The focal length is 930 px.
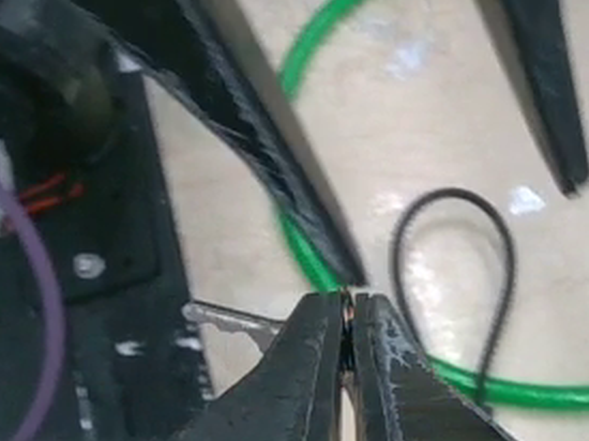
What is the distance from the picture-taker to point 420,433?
8.7cm

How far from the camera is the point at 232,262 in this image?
0.493 m

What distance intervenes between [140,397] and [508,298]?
187mm

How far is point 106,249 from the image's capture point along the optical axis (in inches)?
19.52

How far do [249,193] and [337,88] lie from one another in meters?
0.079

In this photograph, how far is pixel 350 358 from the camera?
120mm

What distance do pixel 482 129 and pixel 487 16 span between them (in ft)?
1.108

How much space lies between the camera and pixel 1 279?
1.640 feet

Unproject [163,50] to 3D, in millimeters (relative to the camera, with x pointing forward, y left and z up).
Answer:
(154, 21, 28)

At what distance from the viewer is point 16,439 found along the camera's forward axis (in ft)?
1.524

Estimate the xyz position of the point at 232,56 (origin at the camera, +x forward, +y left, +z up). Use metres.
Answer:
(0.158, 0.010, 0.028)

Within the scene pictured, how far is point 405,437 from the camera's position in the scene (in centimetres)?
8.6

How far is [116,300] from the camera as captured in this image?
489 mm

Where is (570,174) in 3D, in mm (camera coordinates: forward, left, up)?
(177, -54, 9)

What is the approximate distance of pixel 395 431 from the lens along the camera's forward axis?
0.089 metres
